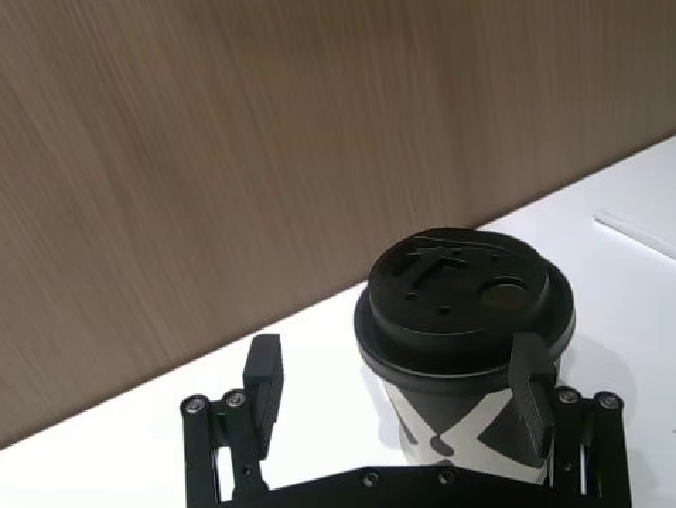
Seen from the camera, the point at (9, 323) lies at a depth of 0.343 m.
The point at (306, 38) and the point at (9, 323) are 0.247 m apart.
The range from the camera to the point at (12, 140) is 0.305 m.
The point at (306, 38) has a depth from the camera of 0.341 m.
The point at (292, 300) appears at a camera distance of 0.416 m.
